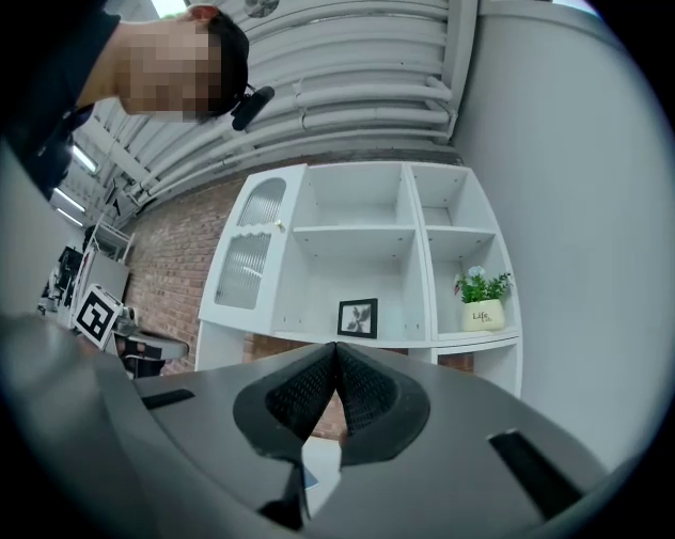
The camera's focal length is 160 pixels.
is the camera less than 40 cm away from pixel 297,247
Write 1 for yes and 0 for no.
0

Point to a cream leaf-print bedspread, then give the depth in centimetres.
The camera can't see the cream leaf-print bedspread from here.

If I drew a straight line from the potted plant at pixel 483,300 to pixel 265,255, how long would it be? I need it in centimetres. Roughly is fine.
63 cm

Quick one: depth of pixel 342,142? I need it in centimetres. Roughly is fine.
103 cm from the camera.

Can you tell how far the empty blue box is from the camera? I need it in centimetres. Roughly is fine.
This image doesn't seem to have an empty blue box in it.

